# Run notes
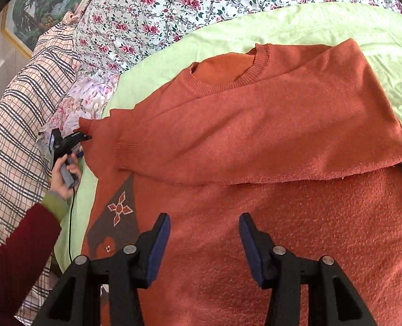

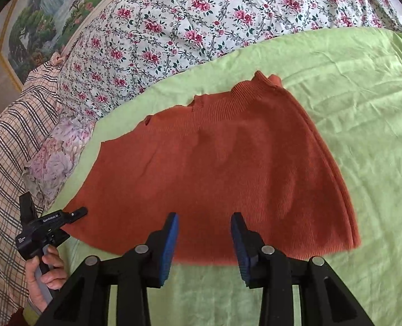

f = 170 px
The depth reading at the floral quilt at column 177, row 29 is 36.4 centimetres.
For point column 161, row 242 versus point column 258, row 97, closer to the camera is point column 161, row 242.
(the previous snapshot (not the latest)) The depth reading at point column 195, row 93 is 28.6 centimetres.
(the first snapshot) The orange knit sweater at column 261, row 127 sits 18.9 centimetres from the camera.
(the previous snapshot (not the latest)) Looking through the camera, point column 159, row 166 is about 24.7 centimetres away.
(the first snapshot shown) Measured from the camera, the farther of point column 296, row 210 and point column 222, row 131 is point column 222, row 131.
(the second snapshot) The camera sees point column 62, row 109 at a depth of 61.9 centimetres.
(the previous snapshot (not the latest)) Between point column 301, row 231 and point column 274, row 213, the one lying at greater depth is point column 274, row 213.
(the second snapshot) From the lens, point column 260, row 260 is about 7.0 centimetres away.
